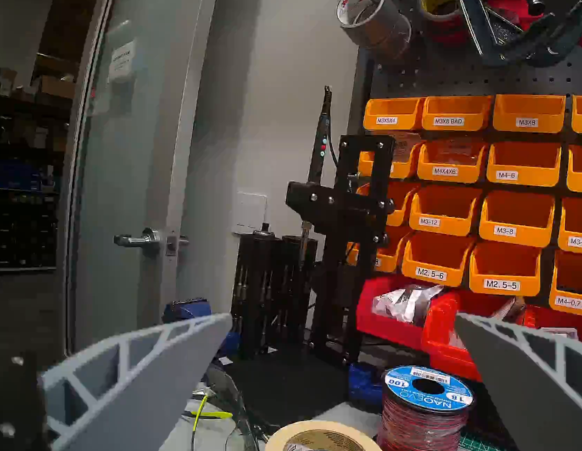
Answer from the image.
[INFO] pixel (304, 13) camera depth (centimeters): 87.2
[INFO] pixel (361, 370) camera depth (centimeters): 45.6
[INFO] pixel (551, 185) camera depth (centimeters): 36.7
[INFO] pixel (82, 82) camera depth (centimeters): 154.5
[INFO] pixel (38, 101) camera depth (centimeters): 329.1
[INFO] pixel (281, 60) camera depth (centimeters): 91.6
